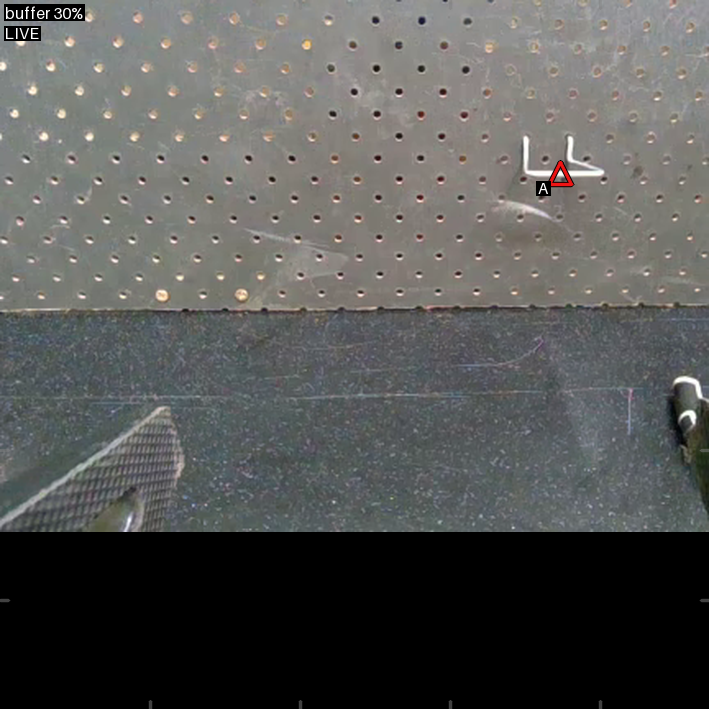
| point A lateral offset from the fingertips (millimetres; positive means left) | -64 |
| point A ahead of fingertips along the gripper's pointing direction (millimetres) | 221 |
